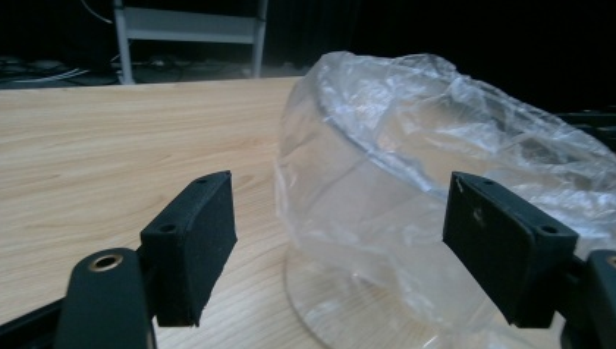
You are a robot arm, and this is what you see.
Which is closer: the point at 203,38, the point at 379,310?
point at 379,310

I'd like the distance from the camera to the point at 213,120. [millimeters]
418

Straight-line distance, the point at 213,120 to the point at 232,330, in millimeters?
278

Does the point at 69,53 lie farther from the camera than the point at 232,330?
Yes.

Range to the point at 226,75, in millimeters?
2089

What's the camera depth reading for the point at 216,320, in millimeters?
220

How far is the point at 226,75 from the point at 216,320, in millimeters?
2070

